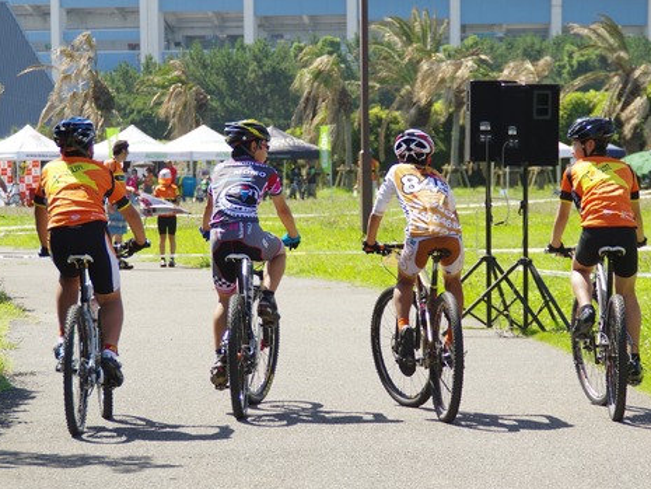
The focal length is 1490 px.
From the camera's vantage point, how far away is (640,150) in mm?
68412

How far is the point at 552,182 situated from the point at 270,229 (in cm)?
3246

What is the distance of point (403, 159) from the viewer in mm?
8926

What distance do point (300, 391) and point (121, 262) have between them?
12023 millimetres

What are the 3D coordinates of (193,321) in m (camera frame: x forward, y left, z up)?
(14.23, 1.26, -0.74)

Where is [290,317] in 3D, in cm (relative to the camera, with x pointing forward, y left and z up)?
(1459, 34, -71)

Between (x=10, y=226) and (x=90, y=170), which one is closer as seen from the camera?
(x=90, y=170)

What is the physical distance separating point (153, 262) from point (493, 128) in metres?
11.4

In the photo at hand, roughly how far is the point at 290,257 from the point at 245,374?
15311 mm

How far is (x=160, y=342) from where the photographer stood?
41.0 ft

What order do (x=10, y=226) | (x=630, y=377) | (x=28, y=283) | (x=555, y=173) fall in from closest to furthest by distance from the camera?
1. (x=630, y=377)
2. (x=28, y=283)
3. (x=10, y=226)
4. (x=555, y=173)

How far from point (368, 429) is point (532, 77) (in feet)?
202

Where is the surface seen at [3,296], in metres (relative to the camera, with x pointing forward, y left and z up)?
(16.64, 3.60, -0.58)

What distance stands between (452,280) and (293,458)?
2117mm

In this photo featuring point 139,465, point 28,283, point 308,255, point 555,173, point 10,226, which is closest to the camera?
point 139,465

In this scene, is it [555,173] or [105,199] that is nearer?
[105,199]

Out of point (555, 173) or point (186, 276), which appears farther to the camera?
point (555, 173)

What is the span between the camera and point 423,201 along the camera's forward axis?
8.72m

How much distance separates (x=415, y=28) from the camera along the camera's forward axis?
6955cm

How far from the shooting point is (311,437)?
25.7ft

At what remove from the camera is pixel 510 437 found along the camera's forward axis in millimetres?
7857

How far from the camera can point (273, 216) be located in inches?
1533

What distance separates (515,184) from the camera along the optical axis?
65.4 m
